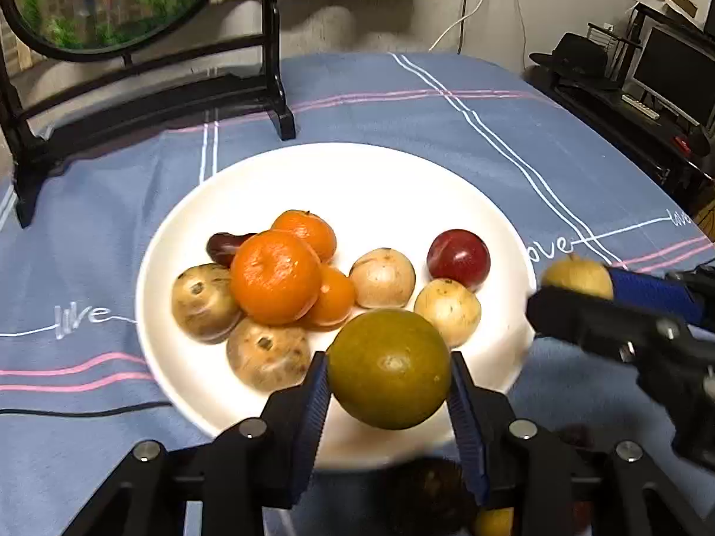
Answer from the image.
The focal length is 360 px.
width of the green-yellow fruit @ (390, 368) in scene - 37 mm
viewer distance to the white plate @ (363, 176) - 298 mm
